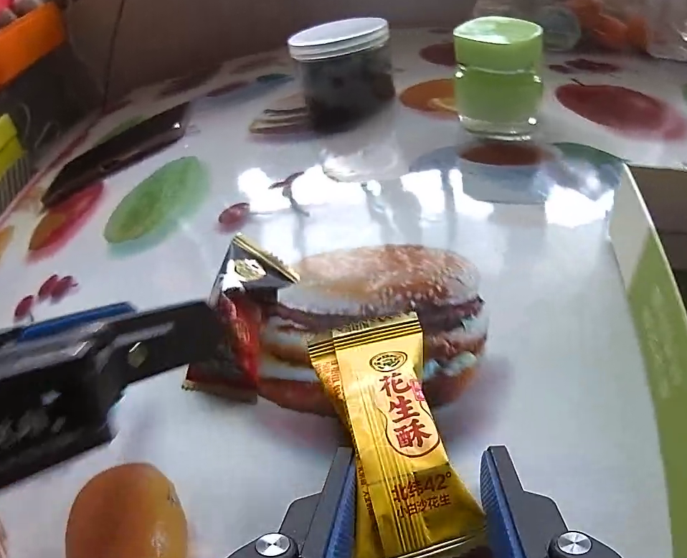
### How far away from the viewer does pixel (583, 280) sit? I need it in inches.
6

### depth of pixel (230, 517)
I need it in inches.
5

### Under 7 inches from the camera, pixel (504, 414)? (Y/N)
Y

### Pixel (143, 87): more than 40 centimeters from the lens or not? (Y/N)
Y

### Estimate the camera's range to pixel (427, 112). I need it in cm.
28

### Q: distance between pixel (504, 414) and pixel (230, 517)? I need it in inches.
4

